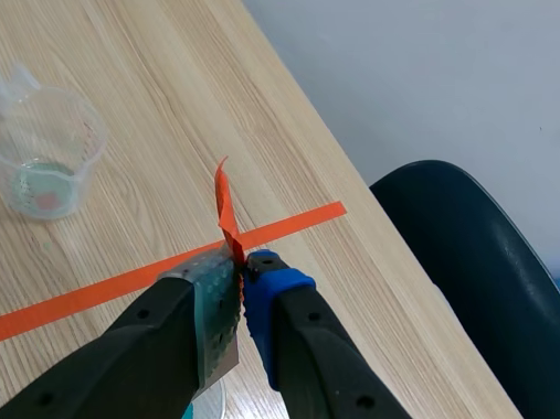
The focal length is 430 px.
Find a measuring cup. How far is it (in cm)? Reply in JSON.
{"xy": [42, 136], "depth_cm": 42.5}
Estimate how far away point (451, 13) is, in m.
0.863
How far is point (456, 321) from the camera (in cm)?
55.8
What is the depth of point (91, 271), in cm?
39.0
